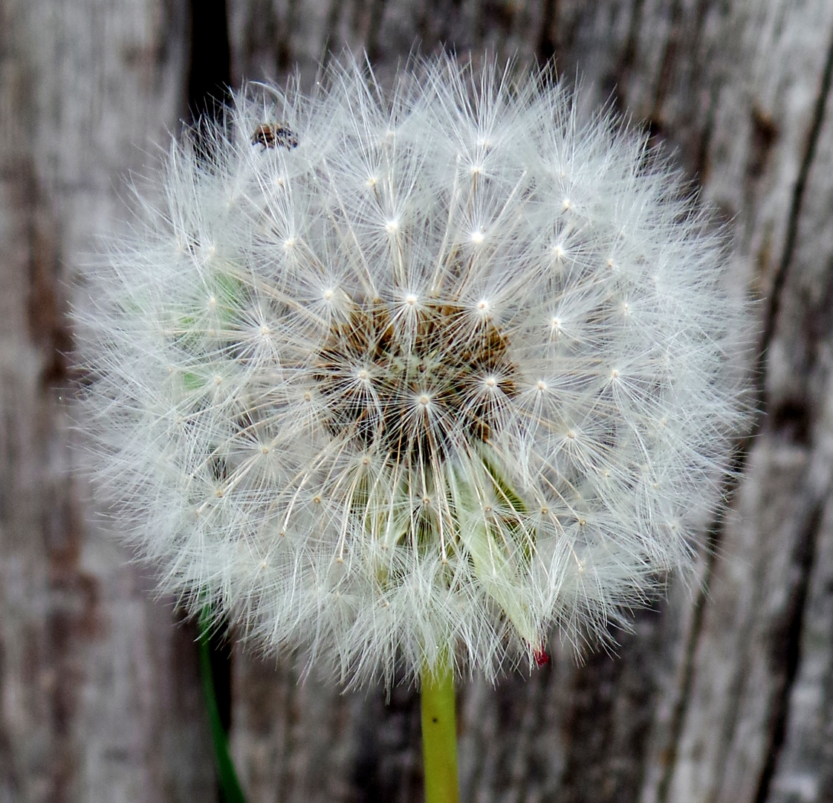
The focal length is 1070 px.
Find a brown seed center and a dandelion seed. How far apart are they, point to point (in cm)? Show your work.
Brown seed center: pixel (413, 378), depth ≈ 7.3 cm
Dandelion seed: pixel (415, 369), depth ≈ 7.3 cm
Difference across the image ≈ 0.1 cm
Depth difference = 7.3 − 7.3 = 0.0 cm
Straight-line distance = √(difference across the image² + depth difference²) = √(0.1² + 0.0²) = 0.1 cm
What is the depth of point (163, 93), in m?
0.087
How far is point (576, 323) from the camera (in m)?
0.074
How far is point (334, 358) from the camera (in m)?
0.074
